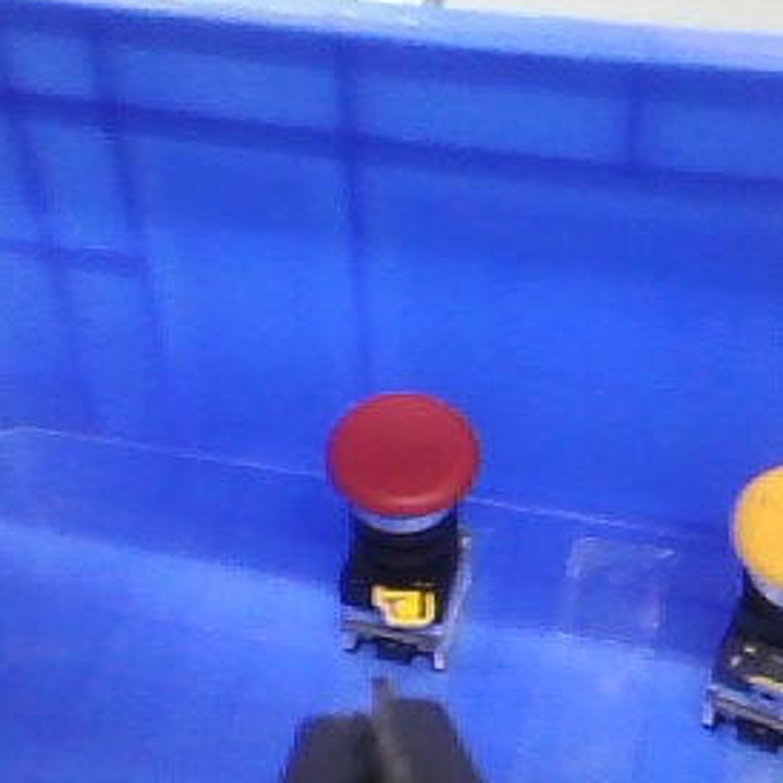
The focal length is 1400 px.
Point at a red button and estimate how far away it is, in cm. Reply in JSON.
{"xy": [404, 450], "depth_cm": 31.9}
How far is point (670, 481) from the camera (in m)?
0.364
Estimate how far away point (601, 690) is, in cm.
34.9
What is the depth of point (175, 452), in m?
0.410
